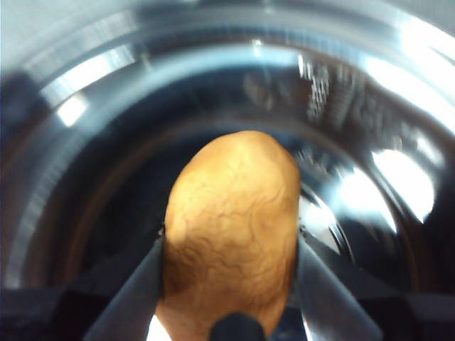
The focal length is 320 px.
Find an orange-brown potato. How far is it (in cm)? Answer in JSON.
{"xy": [231, 227], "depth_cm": 9.6}
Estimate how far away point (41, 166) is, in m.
0.155
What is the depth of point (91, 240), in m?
0.187
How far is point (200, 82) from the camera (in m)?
0.162
